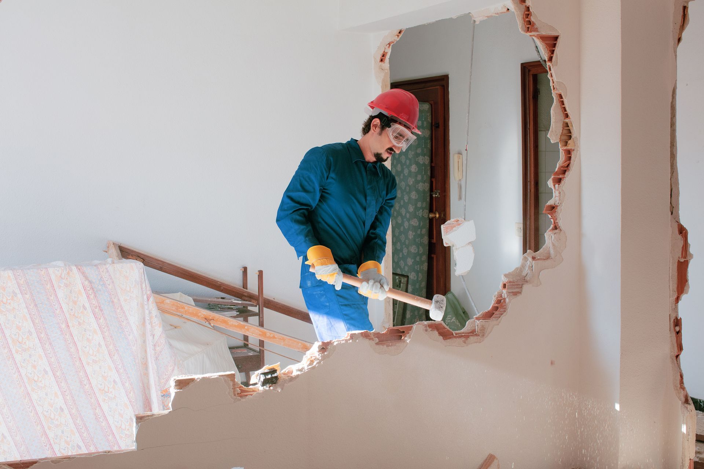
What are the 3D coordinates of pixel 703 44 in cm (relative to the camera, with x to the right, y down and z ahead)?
(211, -115, 327)

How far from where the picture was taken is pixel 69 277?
6.76ft

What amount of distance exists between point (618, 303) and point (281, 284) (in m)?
2.38

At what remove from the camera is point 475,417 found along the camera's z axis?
1986mm

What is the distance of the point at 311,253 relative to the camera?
2.20 metres

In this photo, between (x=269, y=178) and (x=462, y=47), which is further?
(x=462, y=47)

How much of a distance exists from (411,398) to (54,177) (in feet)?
7.65

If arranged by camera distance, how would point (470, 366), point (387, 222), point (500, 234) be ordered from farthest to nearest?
1. point (500, 234)
2. point (387, 222)
3. point (470, 366)

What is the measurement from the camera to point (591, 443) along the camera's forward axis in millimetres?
2176

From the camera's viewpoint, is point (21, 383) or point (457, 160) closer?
point (21, 383)

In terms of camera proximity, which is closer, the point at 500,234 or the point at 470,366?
the point at 470,366

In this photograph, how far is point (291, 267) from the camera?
12.9 feet

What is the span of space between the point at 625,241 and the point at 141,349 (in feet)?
6.37

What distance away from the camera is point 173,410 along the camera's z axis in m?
1.46

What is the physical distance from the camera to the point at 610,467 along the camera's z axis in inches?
83.7

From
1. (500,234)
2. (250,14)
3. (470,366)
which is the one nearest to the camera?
(470,366)

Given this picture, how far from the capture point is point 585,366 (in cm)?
219

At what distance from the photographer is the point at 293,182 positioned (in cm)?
229

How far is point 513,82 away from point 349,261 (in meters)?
2.67

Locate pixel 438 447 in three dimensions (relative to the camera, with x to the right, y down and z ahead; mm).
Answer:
(302, 747, 1903)

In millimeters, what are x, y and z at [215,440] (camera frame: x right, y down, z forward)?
(-381, 573, 1515)

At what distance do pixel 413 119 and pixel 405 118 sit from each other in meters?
0.05

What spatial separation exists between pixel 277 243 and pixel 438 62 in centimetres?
237
